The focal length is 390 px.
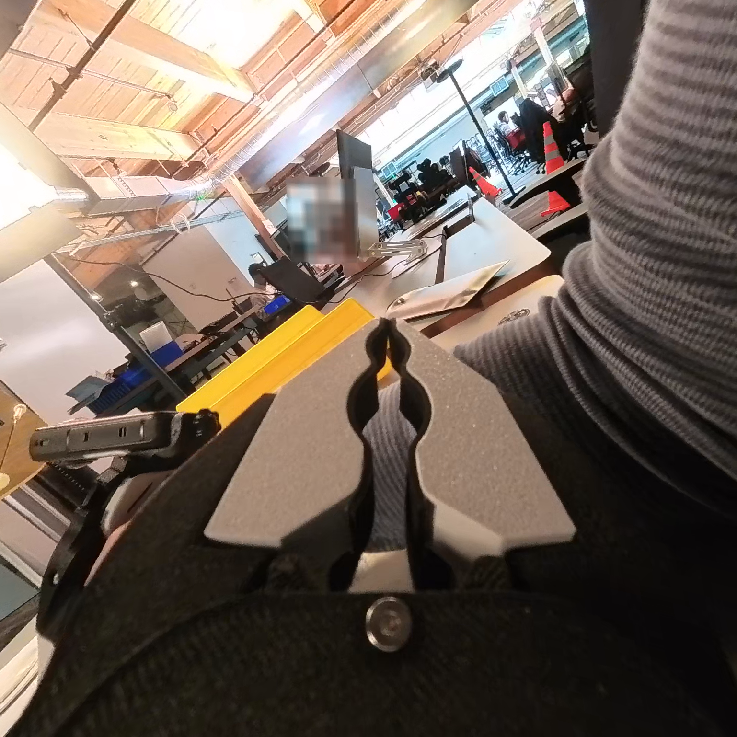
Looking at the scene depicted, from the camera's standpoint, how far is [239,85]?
4913 millimetres

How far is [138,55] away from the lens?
3387 mm

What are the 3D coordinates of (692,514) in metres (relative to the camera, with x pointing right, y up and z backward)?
(0.107, -0.048, -0.120)

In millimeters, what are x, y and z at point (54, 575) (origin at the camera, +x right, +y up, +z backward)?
(-175, -117, -234)

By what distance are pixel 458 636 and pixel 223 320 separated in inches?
128.48

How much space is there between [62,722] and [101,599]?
0.01m

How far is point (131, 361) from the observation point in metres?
2.31

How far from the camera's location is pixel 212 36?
4.36 metres

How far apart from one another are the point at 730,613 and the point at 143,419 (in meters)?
0.31

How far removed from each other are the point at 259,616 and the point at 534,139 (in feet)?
16.20

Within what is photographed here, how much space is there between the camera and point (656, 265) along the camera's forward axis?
8.7cm

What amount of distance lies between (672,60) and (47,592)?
340 mm

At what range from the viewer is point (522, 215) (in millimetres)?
3655

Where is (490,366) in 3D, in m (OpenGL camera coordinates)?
(0.046, 0.001, -0.139)

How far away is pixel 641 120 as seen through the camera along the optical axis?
78 millimetres

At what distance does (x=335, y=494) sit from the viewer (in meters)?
0.07

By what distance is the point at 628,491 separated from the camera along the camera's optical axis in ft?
0.39

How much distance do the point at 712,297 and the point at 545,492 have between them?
0.06 m
